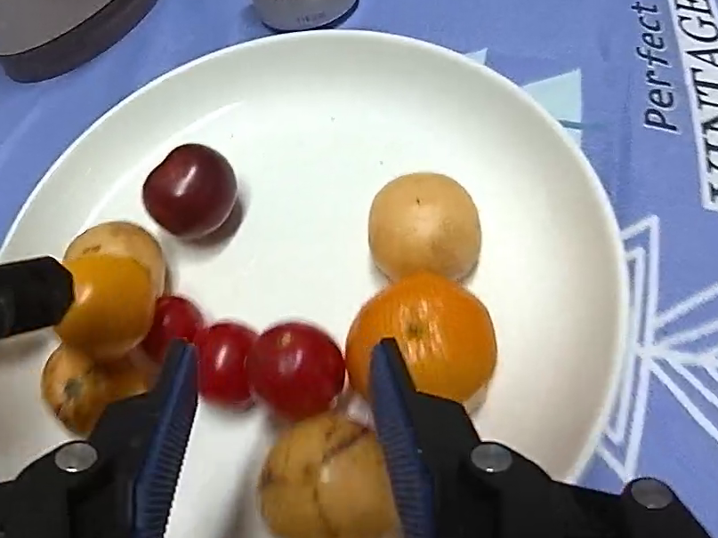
The width of the red tomato near x=297, y=363 is 0.030 m.
The distance separating the red tomato near x=297, y=363 and the yellowish fruit near x=425, y=226 is roughly 0.064 m.
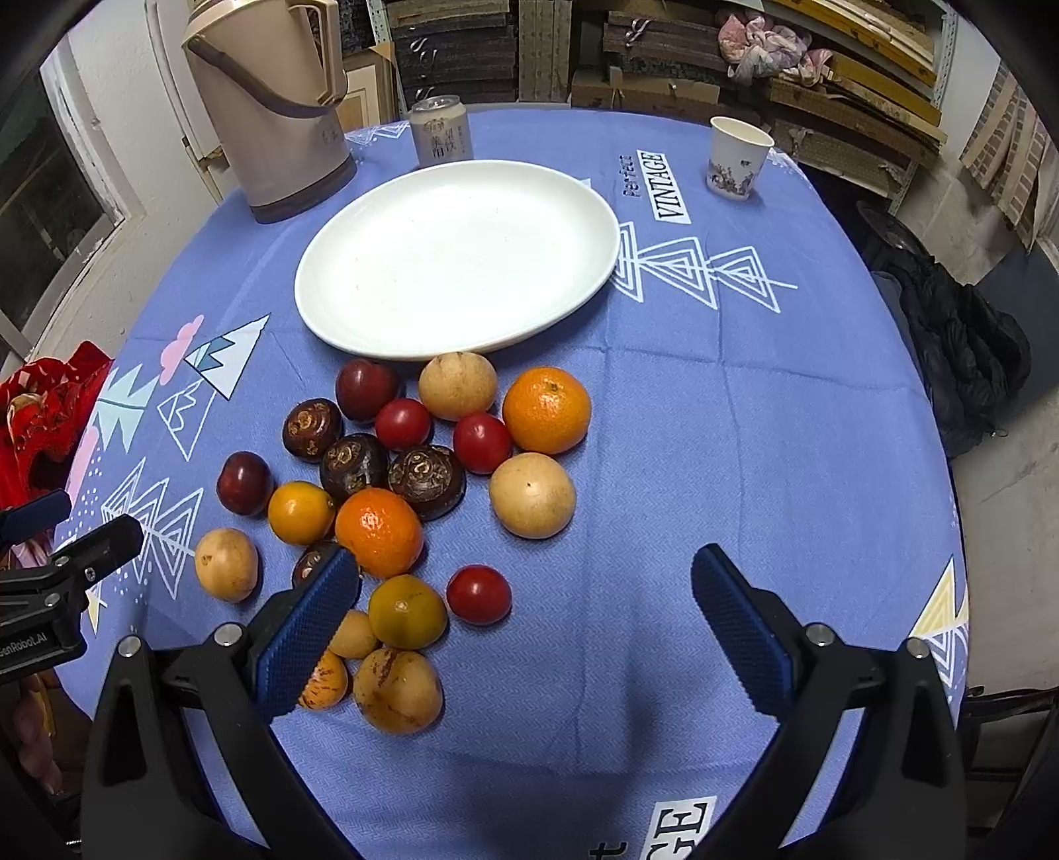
The width of the orange near x=546, y=404 is 0.046 m.
The distance separating the white plate near x=464, y=255 and the blue patterned cloth near x=762, y=419 is roughly 0.257 m.
